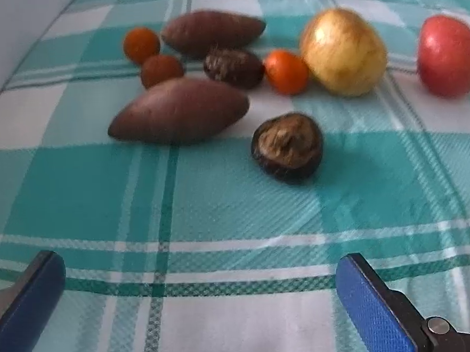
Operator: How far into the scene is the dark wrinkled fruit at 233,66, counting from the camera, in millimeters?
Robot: 223 mm
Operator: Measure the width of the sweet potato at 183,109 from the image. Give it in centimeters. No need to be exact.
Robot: 4 cm
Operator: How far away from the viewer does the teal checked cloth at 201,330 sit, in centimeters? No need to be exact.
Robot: 13 cm
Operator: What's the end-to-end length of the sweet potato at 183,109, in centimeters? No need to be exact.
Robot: 8 cm
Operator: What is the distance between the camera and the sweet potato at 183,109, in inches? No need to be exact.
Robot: 7 in
